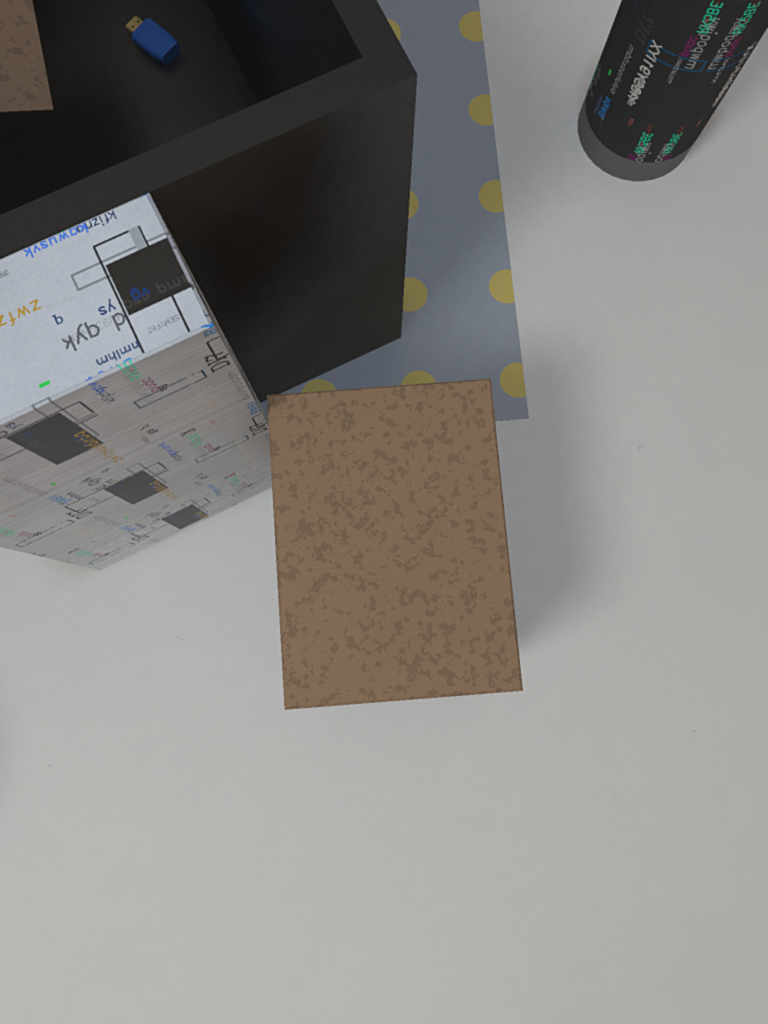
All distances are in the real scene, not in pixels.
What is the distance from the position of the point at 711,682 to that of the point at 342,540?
0.19 metres

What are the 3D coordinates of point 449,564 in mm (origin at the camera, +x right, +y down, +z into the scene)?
(21, 17, 245)

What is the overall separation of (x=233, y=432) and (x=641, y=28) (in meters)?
0.22

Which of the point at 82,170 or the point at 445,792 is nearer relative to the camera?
the point at 445,792

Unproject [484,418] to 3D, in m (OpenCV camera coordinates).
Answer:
(0.033, -0.030, 0.252)

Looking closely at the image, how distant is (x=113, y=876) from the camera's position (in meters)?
0.32

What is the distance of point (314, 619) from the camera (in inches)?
9.53

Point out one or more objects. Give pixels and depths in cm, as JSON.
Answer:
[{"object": "box", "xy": [391, 545], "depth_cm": 24.6}]

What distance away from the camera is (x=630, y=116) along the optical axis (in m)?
0.33

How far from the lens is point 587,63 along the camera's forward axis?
380 mm

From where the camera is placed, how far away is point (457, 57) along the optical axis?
0.38 m

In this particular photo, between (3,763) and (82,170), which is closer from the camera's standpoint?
(3,763)

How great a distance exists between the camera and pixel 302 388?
1.161ft

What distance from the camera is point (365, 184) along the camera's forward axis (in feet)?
0.74

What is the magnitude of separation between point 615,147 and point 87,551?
0.950 ft

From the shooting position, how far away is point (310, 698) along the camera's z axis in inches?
9.39

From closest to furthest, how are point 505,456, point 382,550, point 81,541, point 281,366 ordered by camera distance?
point 382,550 < point 81,541 < point 281,366 < point 505,456

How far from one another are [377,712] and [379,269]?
0.18 m
